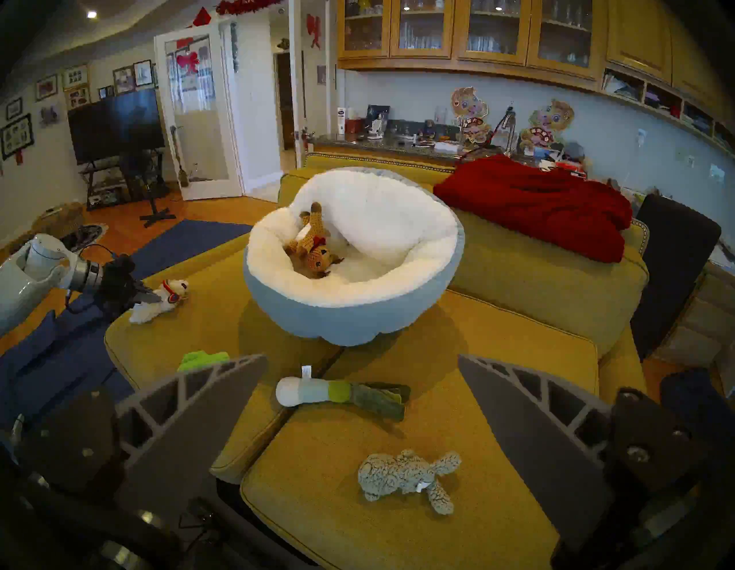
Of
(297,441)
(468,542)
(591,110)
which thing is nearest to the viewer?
(468,542)

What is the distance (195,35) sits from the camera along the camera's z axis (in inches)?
95.20

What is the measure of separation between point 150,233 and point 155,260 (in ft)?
2.432

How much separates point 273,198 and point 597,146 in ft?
10.808

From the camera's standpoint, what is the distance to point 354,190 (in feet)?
2.120

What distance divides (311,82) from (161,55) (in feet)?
7.045

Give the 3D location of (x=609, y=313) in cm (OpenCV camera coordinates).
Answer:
(66.0, 8.2, 65.5)

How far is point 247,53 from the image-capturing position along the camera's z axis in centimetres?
288.2

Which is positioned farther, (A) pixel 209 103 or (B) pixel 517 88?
(A) pixel 209 103

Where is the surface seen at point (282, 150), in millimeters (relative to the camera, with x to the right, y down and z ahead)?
(-1245, -2053, 4213)

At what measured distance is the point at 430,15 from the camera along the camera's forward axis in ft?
4.683

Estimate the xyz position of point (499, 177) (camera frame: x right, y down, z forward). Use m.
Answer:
(0.444, -0.340, 0.863)

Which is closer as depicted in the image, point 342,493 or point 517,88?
point 342,493

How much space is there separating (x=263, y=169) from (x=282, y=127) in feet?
2.773

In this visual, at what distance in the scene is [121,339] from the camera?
0.637 m

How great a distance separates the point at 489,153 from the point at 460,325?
1.478m

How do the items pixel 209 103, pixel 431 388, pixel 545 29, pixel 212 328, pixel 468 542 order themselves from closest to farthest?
1. pixel 468 542
2. pixel 431 388
3. pixel 212 328
4. pixel 545 29
5. pixel 209 103

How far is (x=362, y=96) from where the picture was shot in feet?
7.144

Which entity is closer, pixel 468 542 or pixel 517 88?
pixel 468 542

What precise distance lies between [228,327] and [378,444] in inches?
17.36

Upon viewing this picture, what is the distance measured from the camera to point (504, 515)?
35.5cm

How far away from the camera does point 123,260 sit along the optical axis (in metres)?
0.568

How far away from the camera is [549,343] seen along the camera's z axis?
647 millimetres
